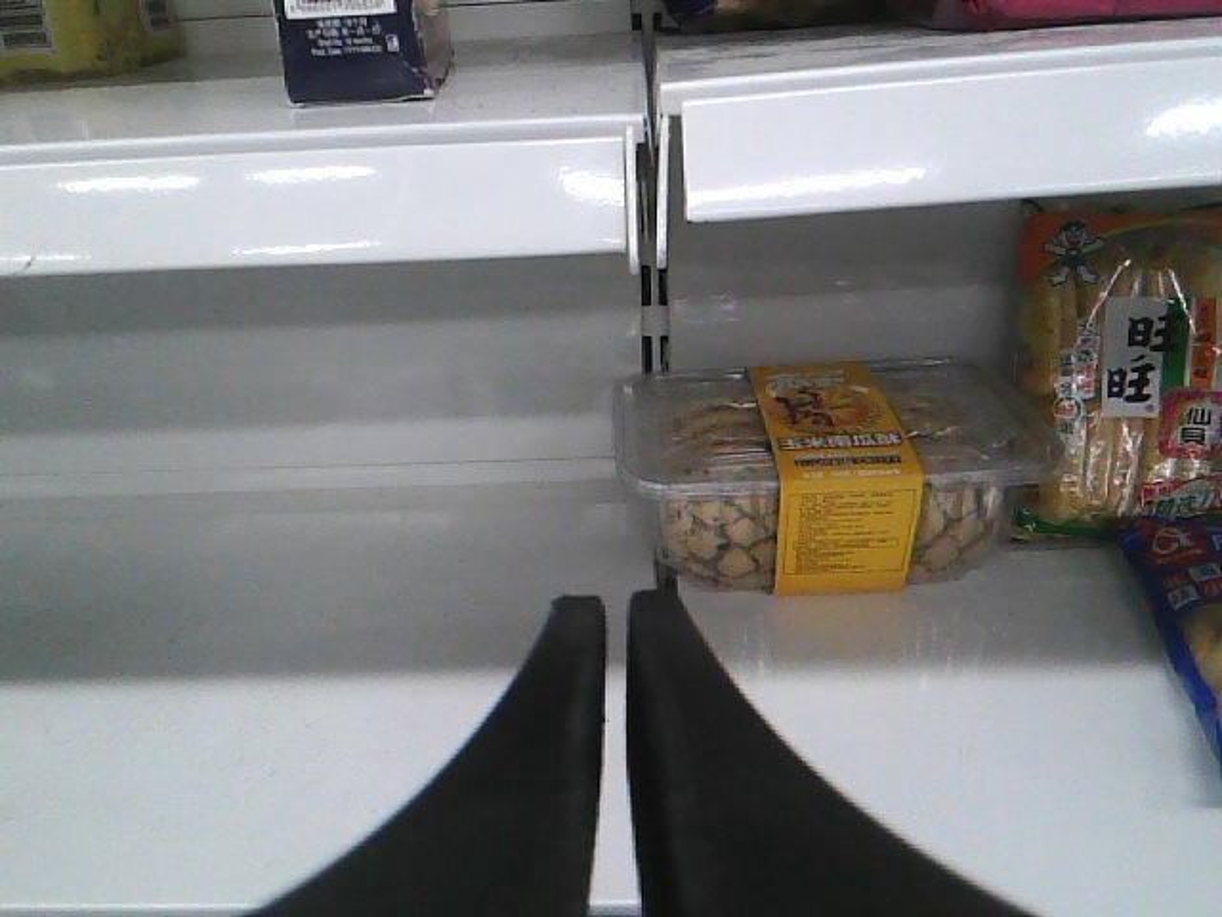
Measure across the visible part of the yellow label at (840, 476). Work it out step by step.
True size ≈ 7.1 cm
Edges: (782, 483), (919, 467)
Size in the image = sqrt((919 - 782)^2 + (483 - 467)^2) = 138 px
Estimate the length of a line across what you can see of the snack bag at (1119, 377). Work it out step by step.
True size ≈ 17.9 cm
Edges: (1119, 213), (1119, 518)
Size in the image = 518 - 213 = 305 px
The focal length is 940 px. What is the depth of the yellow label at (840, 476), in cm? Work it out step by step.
Distance = focal length * true size / size in the image = 940 * 7.1 / 138 = 48.4 cm
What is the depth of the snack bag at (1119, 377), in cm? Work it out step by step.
Distance = focal length * true size / size in the image = 940 * 17.9 / 305 = 55.2 cm
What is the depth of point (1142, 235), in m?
0.550
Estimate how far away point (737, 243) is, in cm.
60.2
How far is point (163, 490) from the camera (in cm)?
69.5
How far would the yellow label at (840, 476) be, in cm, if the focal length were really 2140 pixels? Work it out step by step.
Distance = focal length * true size / size in the image = 2140 * 7.1 / 138 = 110.1 cm
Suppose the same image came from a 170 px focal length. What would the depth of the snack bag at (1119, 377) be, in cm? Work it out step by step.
Distance = focal length * true size / size in the image = 170 * 17.9 / 305 = 10.0 cm
